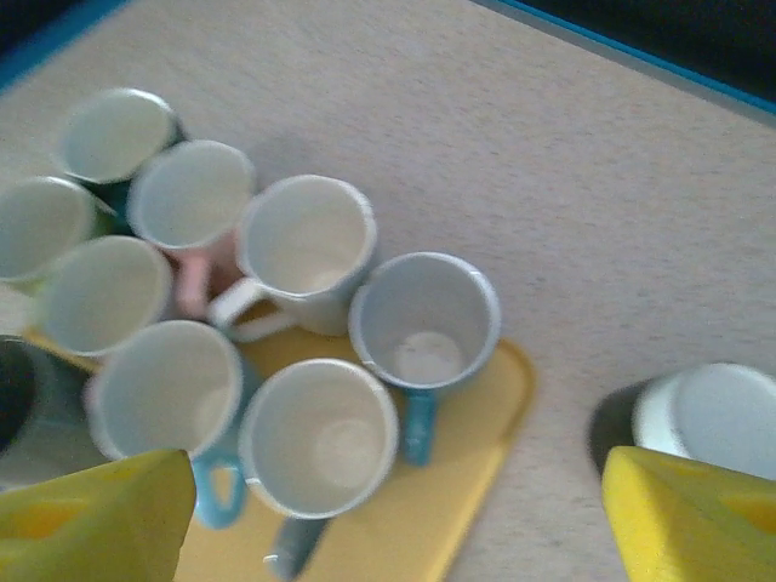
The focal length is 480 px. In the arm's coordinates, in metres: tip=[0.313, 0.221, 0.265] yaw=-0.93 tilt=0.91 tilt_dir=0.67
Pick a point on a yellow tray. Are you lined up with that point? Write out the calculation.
Yellow tray: at (405, 534)
Spot straight below the gripper: (413, 507)
Error right in the image ≈ -0.005 m
Error up in the image ≈ -0.016 m
Image right, in the arm's axes = (cos(yaw), sin(yaw)) = (cos(-0.93), sin(-0.93)) = (0.598, -0.802)
Image up, in the arm's axes = (-sin(yaw), cos(yaw)) = (0.802, 0.598)
Move = error right * image right + error up * image up = -0.005 * (0.598, -0.802) + (-0.016) * (0.802, 0.598) = (-0.016, -0.006) m
New position = tip + move = (0.313, 0.221) + (-0.016, -0.006) = (0.297, 0.215) m
Distance to move = sqrt((-0.016)^2 + (-0.006)^2) = 0.017 m
Lined up (within 0.02 m)? 0.017 < 0.02, so yes
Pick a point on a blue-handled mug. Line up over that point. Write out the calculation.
Blue-handled mug: at (176, 388)
Spot straight below the gripper: (413, 507)
Error right in the image ≈ -0.155 m
Error up in the image ≈ 0.073 m
Image right, in the arm's axes = (cos(yaw), sin(yaw)) = (cos(-0.93), sin(-0.93)) = (0.598, -0.802)
Image up, in the arm's axes = (-sin(yaw), cos(yaw)) = (0.802, 0.598)
Move = error right * image right + error up * image up = -0.155 * (0.598, -0.802) + 0.073 * (0.802, 0.598) = (-0.034, 0.168) m
New position = tip + move = (0.313, 0.221) + (-0.034, 0.168) = (0.279, 0.389) m
Distance to move = sqrt((-0.034)^2 + 0.168^2) = 0.171 m
Lined up already (within 0.02 m)? 0.171 >= 0.02, so no
